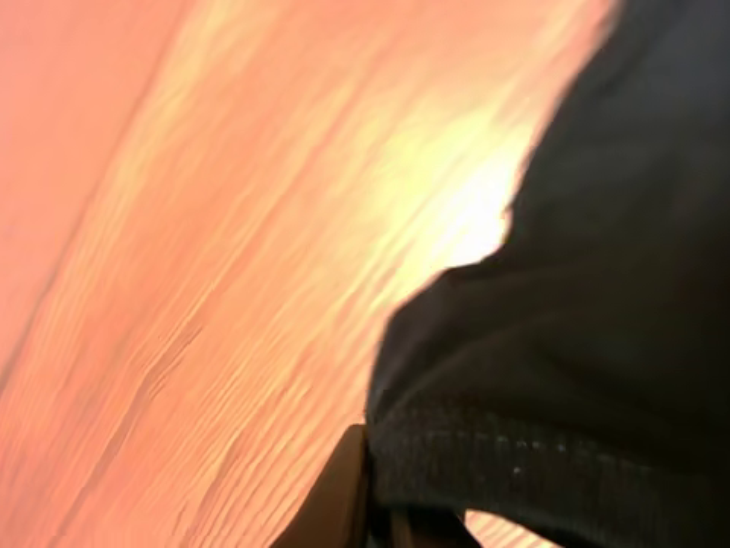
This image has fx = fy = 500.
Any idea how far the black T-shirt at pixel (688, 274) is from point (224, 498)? about 14.1 in
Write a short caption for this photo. Black fabric over a wood-grain surface
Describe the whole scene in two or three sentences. Black cloth fills much of the right side of the view, with a stitched edge curving along its lower part. Behind it is an orange-pink wood-grain surface with a bright patch of reflected light. Dark parts, probably of the gripper, show at the bottom edge under the cloth.
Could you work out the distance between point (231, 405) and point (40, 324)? about 10.1 in
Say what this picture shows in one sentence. A piece of black fabric with a stitched edge is seen close up against an orange-toned wood-grain surface, with dark gripper parts at the bottom.
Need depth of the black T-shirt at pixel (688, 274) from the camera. about 7.7 in
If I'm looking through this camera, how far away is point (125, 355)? about 17.3 in
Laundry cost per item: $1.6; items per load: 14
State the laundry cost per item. The laundry cost per item is $1.6.
